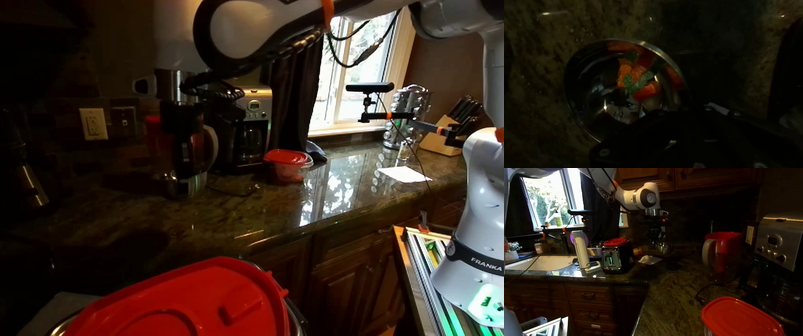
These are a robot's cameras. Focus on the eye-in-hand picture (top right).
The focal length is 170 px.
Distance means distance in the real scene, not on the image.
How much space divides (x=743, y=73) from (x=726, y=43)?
2.87 inches

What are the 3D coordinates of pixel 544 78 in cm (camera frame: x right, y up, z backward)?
(-22.2, 1.2, -34.5)

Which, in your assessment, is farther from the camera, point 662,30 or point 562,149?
point 562,149

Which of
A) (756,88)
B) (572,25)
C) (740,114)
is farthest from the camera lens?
(756,88)

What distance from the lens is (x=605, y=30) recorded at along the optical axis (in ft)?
1.00

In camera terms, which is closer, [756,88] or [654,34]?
[654,34]

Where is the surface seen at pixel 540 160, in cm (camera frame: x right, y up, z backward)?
(-28.7, -19.0, -43.2)

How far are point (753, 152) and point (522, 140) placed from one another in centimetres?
50.0

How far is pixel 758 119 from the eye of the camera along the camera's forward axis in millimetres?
114

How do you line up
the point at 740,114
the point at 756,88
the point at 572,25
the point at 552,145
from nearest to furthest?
the point at 740,114, the point at 572,25, the point at 756,88, the point at 552,145

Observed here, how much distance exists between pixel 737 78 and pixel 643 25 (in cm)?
20.8

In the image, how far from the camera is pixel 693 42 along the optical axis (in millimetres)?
313

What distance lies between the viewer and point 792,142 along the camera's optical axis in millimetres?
93

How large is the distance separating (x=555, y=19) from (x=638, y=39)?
14.8 cm

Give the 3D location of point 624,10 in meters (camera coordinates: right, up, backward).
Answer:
(-0.051, 0.126, -0.293)

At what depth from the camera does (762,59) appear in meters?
0.32

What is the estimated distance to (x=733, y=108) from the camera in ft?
1.21

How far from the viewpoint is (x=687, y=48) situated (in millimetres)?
318

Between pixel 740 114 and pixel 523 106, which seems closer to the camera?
pixel 740 114

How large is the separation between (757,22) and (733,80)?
0.11m

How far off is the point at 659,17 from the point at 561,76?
224 millimetres

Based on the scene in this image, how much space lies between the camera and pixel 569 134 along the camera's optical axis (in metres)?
0.40

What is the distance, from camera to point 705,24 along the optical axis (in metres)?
0.30
